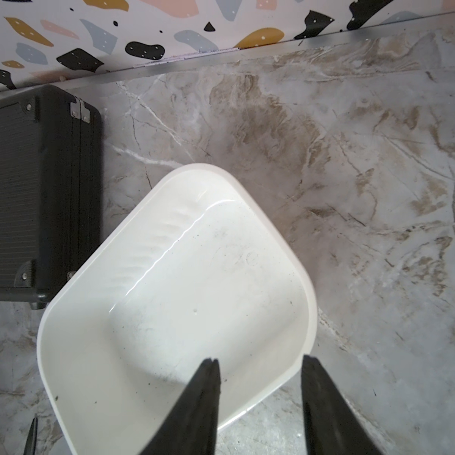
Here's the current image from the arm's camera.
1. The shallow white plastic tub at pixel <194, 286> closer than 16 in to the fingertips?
yep
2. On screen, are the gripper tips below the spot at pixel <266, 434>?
Nope.
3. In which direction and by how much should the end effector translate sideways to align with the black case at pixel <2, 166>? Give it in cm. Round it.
28 cm to the left, approximately.
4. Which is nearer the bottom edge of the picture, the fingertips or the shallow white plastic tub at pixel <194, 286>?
The fingertips are closer to the bottom edge than the shallow white plastic tub at pixel <194, 286>.
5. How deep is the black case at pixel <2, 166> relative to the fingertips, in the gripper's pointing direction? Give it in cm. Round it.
About 20 cm.
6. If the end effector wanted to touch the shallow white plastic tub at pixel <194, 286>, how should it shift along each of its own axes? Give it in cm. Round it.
Go 7 cm to the left, 8 cm down and 15 cm forward.
